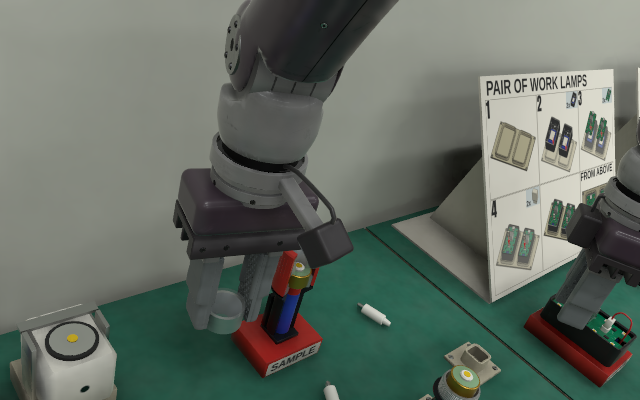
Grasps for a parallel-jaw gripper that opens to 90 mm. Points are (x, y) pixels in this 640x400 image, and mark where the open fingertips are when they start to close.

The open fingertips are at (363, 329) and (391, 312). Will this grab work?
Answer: Yes

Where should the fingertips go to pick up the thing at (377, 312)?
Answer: [[367, 327], [378, 308]]

